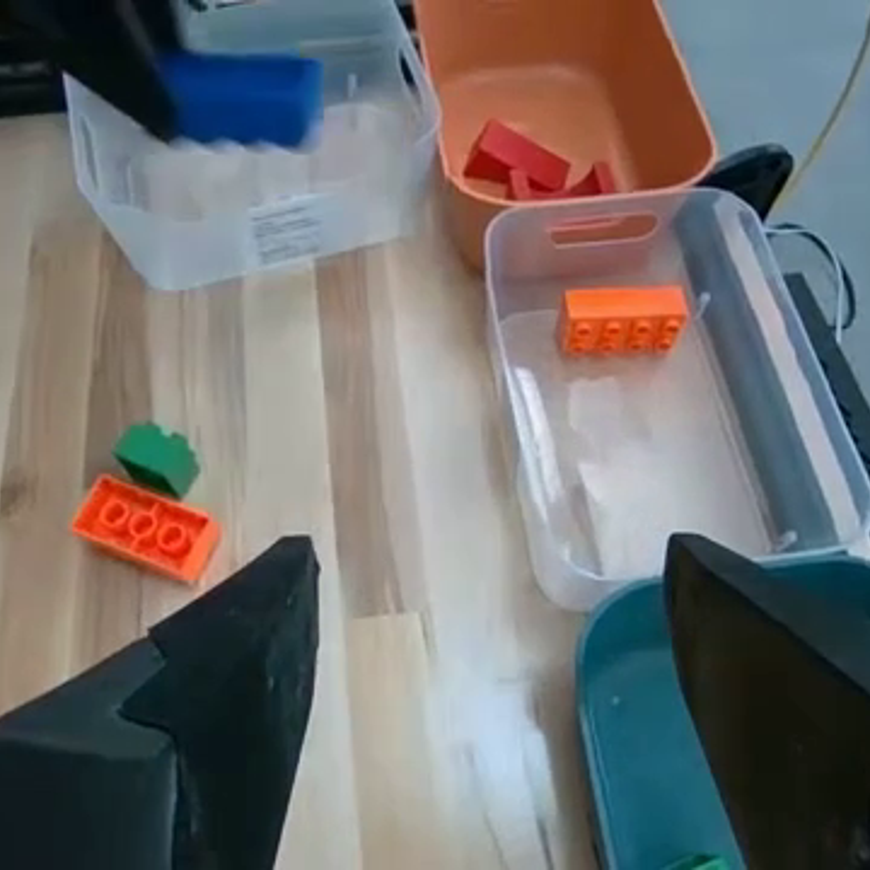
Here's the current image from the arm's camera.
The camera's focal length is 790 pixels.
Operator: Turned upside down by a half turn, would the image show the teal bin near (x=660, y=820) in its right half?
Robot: no
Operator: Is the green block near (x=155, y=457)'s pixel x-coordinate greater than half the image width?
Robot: no
